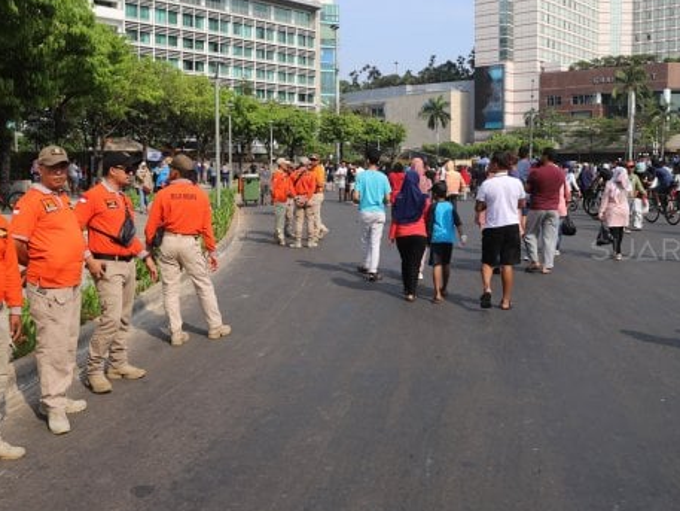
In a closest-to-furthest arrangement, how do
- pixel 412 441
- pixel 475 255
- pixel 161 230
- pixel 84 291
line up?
pixel 412 441
pixel 161 230
pixel 84 291
pixel 475 255

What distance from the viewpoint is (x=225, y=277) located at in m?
12.2

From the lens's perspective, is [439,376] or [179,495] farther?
[439,376]

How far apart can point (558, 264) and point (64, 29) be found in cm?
1495

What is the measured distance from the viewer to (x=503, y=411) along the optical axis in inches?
218

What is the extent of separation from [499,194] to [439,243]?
100cm

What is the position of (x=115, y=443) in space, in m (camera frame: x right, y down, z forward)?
(-1.40, 1.17, 4.98)

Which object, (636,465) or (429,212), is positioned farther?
(429,212)

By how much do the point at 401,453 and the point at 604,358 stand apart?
3055 millimetres

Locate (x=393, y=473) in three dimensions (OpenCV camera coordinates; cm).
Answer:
(29, 119, 444)

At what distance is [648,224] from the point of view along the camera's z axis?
69.3ft

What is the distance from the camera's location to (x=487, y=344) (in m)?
7.60

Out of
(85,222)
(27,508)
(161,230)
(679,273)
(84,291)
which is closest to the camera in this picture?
(27,508)

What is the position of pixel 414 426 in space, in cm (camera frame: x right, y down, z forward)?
(48, 110, 522)

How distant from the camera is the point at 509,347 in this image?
747cm

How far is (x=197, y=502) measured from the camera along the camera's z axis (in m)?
4.07

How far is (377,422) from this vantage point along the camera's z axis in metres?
5.31

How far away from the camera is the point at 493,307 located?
31.2ft

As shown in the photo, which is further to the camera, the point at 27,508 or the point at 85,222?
the point at 85,222

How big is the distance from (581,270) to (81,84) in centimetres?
1820

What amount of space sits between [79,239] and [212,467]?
70.2 inches

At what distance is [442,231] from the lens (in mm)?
10054

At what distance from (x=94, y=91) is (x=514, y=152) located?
20.7m
